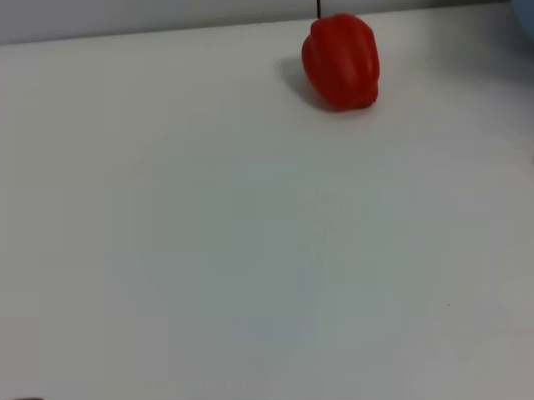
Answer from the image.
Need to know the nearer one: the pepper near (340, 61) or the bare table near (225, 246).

the bare table

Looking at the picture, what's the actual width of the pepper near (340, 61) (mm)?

68 mm

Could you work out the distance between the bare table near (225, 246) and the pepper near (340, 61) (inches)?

8 in

